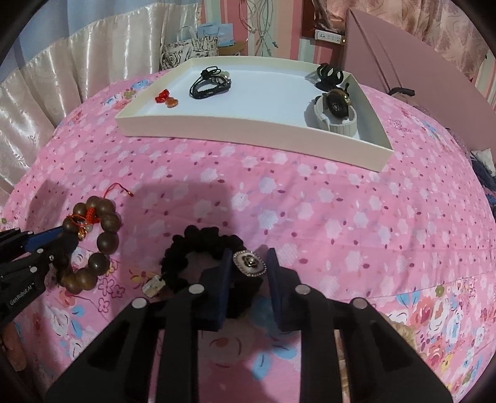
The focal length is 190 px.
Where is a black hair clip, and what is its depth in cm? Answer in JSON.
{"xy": [328, 72], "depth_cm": 25.9}
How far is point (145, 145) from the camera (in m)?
0.200
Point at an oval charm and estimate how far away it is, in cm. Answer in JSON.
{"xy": [249, 263], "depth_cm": 11.3}
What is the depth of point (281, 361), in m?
0.087
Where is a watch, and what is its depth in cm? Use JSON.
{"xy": [336, 105], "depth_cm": 20.3}
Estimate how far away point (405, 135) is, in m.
0.208
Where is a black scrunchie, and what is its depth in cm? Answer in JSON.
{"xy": [198, 238], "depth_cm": 12.7}
